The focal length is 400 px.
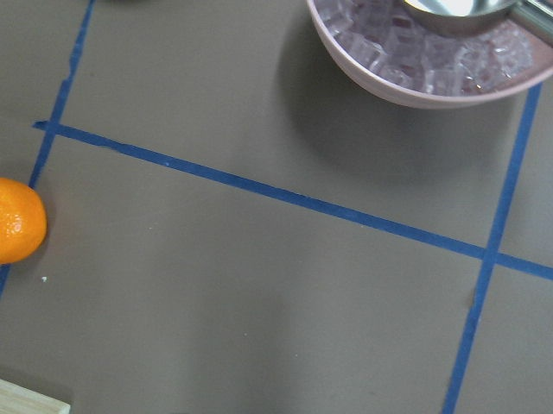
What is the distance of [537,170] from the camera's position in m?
0.339

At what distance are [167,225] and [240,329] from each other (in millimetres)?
111

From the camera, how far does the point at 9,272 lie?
1.179ft

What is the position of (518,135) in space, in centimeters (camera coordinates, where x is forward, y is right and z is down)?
(34.2, 20.7, -6.0)

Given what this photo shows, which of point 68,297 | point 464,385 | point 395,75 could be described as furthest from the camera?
point 68,297

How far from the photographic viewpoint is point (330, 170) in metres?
0.349

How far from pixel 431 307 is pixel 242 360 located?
0.549 ft

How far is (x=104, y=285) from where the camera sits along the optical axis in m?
0.354

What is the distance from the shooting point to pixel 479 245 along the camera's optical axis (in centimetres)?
33.8

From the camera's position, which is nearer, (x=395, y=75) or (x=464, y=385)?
(x=395, y=75)

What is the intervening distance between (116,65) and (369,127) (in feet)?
0.776

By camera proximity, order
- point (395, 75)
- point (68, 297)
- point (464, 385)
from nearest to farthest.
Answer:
point (395, 75), point (464, 385), point (68, 297)

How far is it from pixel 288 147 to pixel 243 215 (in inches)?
2.81

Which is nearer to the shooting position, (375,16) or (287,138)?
(375,16)

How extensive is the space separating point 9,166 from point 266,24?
269mm

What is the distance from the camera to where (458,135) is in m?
0.345

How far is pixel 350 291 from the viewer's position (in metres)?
0.342

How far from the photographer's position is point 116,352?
0.350m

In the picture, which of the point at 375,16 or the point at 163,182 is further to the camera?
the point at 163,182

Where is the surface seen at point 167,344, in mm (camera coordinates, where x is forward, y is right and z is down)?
(348, -96, 121)

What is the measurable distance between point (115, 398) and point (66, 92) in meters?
0.279

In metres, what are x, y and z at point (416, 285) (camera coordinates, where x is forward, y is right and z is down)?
(0.339, 0.118, 0.068)

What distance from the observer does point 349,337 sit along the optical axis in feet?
1.114
